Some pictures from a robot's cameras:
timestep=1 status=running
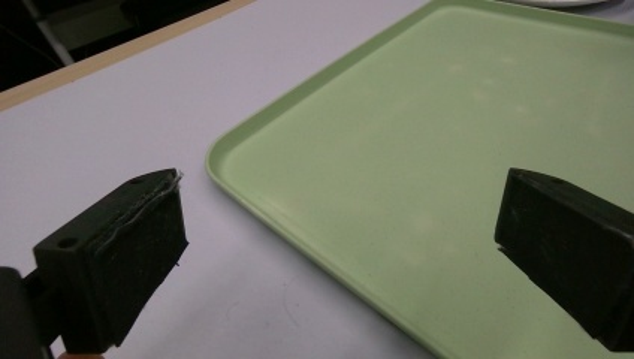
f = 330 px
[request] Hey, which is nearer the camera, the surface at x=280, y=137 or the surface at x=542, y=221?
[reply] the surface at x=542, y=221
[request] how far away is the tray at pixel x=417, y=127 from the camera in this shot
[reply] roughly 9.8 inches
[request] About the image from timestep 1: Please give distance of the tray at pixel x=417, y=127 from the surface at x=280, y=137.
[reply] roughly 4.2 inches
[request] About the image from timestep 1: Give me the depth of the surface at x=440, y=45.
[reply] roughly 13.2 inches
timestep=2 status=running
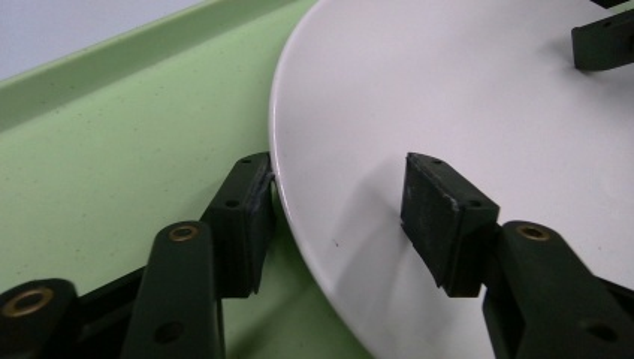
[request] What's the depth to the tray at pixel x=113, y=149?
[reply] roughly 4.3 inches
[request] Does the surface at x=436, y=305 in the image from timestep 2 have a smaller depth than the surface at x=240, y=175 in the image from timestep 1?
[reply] yes
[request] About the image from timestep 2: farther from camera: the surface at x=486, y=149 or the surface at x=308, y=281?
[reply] the surface at x=486, y=149
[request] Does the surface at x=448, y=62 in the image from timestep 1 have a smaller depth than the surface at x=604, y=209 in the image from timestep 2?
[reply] no
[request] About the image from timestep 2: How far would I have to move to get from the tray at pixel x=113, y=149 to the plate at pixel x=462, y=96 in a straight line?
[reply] roughly 5.3 inches
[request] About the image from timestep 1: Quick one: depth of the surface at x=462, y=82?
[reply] roughly 11.3 inches
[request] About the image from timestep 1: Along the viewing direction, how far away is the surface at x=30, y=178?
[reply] roughly 9.6 inches
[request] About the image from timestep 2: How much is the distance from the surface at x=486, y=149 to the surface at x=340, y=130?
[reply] roughly 2.3 inches
